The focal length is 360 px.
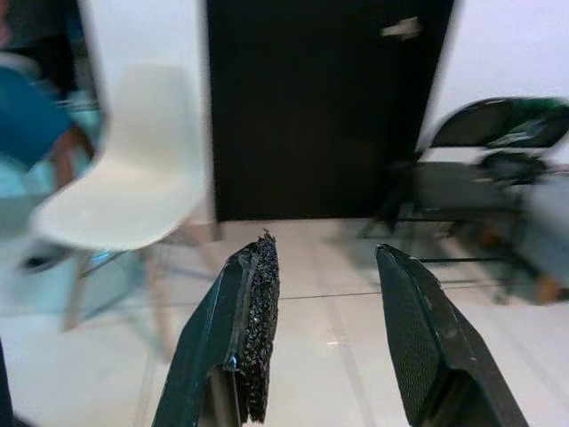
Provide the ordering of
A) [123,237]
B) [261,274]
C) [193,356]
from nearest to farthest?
1. [193,356]
2. [261,274]
3. [123,237]

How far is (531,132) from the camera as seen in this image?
0.99 meters

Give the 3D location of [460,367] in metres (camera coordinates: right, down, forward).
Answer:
(0.032, 0.029, 0.067)

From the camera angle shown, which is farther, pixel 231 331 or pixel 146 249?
pixel 146 249

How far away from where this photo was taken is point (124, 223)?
896 millimetres

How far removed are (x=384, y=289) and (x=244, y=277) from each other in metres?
0.04

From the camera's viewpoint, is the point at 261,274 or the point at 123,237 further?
the point at 123,237

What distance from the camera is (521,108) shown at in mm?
950

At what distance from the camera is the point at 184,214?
907 mm

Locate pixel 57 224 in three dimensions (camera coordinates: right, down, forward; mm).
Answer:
(-551, 33, 879)

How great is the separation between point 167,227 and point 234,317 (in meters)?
0.85

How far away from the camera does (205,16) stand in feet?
3.49

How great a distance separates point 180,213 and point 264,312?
866 millimetres

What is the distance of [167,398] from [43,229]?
97.4 centimetres

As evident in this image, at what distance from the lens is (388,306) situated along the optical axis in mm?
95

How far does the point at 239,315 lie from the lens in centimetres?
7.6

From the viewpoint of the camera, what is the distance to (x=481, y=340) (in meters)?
0.07

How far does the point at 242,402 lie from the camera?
2.88 inches

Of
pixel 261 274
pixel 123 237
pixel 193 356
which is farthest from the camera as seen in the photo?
pixel 123 237

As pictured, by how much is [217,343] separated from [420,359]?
0.139ft

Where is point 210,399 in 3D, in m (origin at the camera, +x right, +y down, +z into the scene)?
(-0.013, 0.033, 0.064)

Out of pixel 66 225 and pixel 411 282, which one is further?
pixel 66 225
